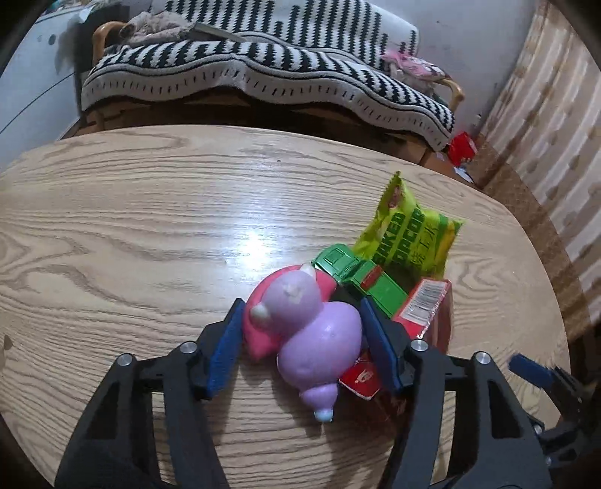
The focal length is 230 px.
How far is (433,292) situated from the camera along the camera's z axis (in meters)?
0.116

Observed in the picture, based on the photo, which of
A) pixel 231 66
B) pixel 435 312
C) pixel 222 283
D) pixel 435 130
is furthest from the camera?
pixel 435 130

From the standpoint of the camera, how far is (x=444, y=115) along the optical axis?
2.714 ft

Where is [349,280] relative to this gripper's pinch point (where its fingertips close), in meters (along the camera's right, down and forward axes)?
(0.030, -0.012, 0.008)

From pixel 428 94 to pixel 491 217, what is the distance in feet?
3.260

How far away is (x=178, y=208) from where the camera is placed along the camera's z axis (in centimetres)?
16.3

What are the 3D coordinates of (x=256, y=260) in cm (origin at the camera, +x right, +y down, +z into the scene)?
(-3.0, 1.2, 15.6)

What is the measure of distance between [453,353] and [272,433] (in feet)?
0.512

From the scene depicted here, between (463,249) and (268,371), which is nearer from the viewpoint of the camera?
(268,371)

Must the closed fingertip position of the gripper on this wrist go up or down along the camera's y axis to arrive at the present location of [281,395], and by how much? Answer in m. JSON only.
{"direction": "down", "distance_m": 0.050}

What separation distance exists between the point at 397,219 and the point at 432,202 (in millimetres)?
169

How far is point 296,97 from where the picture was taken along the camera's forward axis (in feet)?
2.270

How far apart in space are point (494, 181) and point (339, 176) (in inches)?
86.53

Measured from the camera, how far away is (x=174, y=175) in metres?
0.183

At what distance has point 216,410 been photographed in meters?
0.094

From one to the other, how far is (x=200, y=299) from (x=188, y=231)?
5.3cm

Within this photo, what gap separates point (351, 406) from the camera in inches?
4.41

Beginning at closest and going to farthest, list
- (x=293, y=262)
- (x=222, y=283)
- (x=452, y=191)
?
(x=222, y=283) → (x=293, y=262) → (x=452, y=191)

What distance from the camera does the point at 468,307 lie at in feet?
0.601

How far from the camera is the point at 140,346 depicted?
10.0cm

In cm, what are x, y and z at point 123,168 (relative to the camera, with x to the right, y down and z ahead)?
(-17.8, -7.5, 17.1)

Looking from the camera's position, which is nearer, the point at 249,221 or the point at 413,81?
the point at 249,221

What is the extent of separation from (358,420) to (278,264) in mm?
118

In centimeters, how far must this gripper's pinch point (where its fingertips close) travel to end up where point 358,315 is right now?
3.6

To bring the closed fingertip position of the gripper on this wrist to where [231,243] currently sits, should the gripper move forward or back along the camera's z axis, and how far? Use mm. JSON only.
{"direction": "forward", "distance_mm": 28}

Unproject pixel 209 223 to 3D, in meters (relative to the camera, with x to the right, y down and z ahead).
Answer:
(-0.069, -0.015, 0.163)

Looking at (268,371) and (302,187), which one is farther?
(302,187)
